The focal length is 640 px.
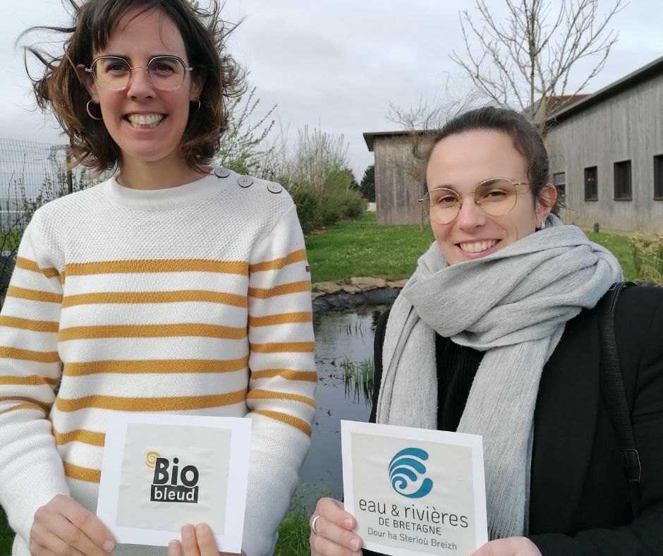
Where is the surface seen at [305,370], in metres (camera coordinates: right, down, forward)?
(-0.07, 0.24, 1.66)

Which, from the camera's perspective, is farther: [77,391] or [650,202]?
[650,202]

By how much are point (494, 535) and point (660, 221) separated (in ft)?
51.0

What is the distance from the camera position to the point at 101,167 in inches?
76.0

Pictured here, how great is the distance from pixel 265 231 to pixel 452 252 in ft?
1.68

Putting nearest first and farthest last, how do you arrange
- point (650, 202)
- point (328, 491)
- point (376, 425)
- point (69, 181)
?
point (376, 425) → point (328, 491) → point (69, 181) → point (650, 202)

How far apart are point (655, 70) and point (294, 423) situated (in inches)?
618

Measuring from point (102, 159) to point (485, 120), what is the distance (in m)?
1.12

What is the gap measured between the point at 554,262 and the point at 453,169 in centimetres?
36

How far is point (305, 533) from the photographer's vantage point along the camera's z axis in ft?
11.7

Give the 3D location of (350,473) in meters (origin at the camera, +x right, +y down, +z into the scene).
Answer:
(0.04, 0.44, 1.44)

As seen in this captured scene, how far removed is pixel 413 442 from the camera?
1.37m

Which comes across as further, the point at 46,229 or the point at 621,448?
the point at 46,229

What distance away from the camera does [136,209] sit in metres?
1.75

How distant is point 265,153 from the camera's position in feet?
39.5

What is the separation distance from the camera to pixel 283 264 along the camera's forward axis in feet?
5.54

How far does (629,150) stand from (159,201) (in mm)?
17266

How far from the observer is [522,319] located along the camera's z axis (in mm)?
1595

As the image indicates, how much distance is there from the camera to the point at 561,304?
155cm

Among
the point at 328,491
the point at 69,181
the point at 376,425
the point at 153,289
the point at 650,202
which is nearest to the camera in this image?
the point at 376,425

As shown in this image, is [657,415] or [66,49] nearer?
[657,415]

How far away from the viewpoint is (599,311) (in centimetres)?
157

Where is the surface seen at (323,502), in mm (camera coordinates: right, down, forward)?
(-19, 529, 1516)
